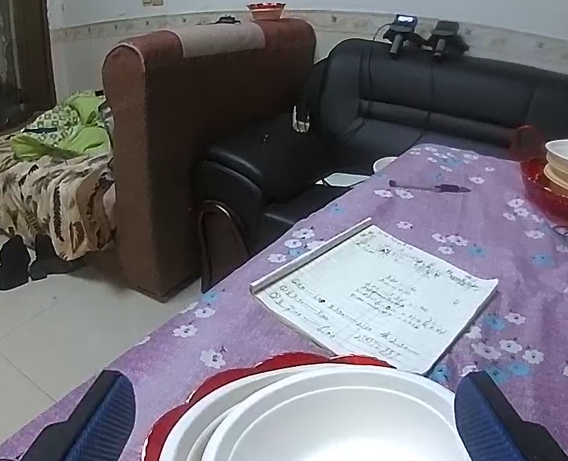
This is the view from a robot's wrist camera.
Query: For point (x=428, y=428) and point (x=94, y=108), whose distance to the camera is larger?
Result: Point (x=94, y=108)
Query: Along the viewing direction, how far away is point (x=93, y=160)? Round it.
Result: 177 centimeters
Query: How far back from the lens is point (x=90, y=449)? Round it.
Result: 9 centimeters
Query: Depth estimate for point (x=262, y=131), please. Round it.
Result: 163 centimeters
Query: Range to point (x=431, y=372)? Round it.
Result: 34 centimeters
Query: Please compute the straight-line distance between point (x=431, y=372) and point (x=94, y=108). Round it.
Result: 219 centimeters
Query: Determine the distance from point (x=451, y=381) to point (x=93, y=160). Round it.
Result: 175 centimeters
